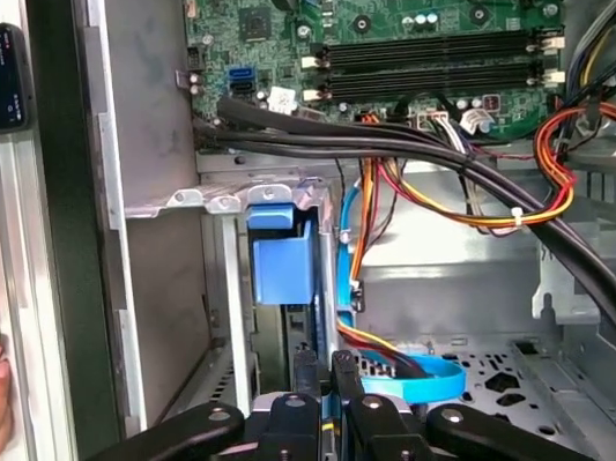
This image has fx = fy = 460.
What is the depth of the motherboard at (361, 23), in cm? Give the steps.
Real size ≈ 24.8 cm
Opposite edges: (186, 23), (561, 23)
Apparent size = 561 - 186 = 375 px
Depth = focal length × real size / apparent size = 460 × 24.8 / 375 = 30.4 cm
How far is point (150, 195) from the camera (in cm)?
25.9
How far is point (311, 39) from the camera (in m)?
0.310
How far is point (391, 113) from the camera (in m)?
0.297
